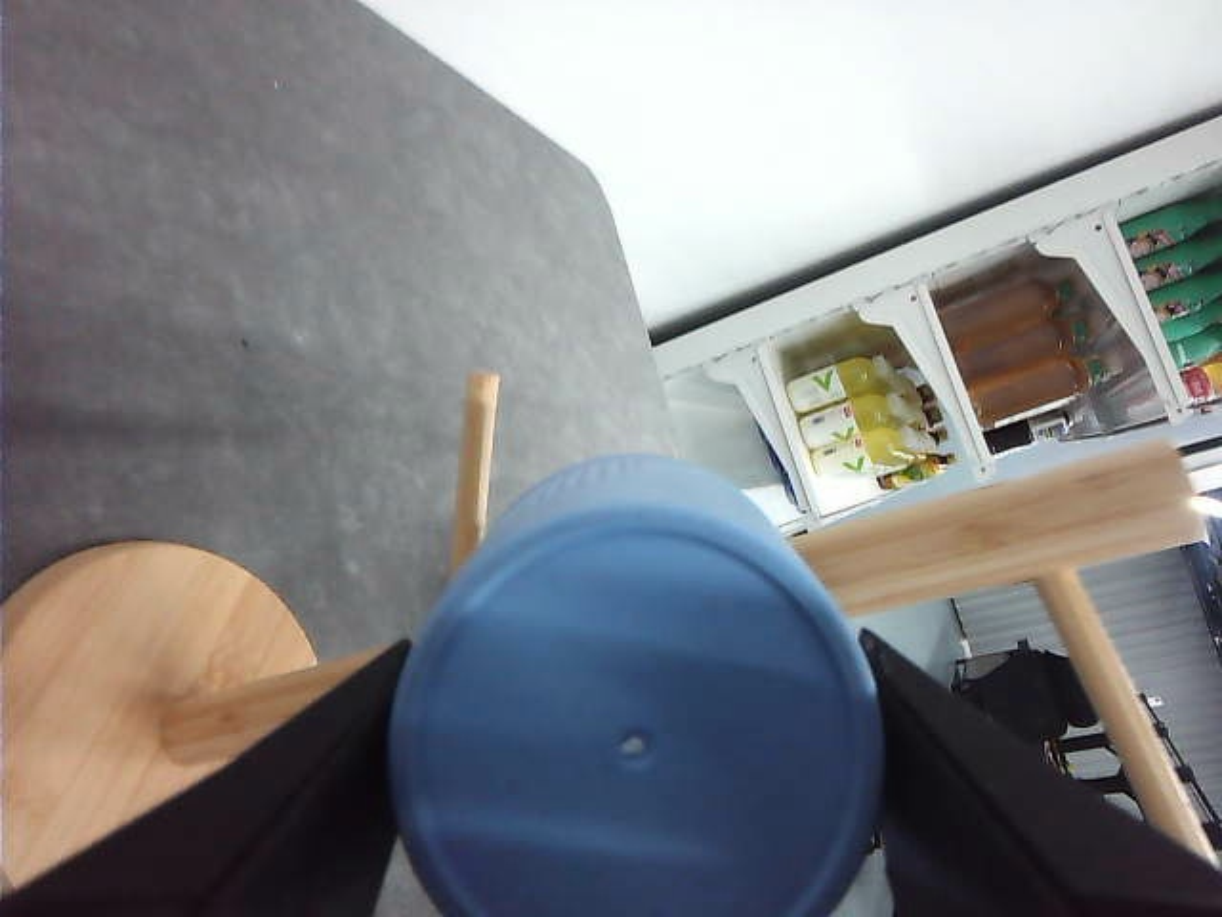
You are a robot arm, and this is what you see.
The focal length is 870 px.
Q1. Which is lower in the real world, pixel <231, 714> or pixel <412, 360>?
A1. pixel <412, 360>

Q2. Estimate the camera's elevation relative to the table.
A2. 12.2in

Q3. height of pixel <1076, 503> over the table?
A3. 12.7in

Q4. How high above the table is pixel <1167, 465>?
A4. 13.5in

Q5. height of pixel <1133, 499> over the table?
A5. 13.2in

